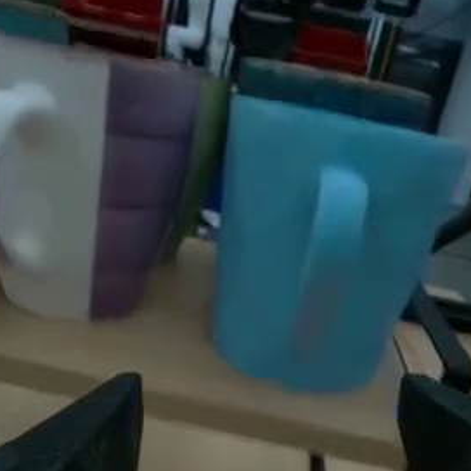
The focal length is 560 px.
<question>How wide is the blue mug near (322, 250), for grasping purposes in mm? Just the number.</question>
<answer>79</answer>
